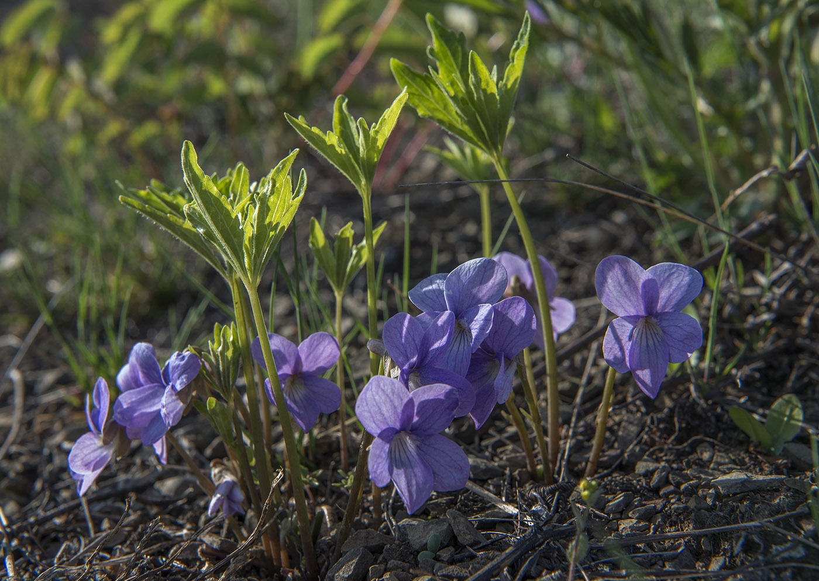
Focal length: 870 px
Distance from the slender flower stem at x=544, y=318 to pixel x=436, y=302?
Looks like 2.4 centimetres.

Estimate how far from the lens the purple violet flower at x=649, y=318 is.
16.9 centimetres, roughly.

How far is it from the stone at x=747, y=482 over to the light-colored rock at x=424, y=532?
About 6.9 centimetres apart.

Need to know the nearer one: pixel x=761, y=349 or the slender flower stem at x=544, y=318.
The slender flower stem at x=544, y=318 is the nearer one.

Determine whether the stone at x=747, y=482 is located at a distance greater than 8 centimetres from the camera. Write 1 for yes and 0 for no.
1

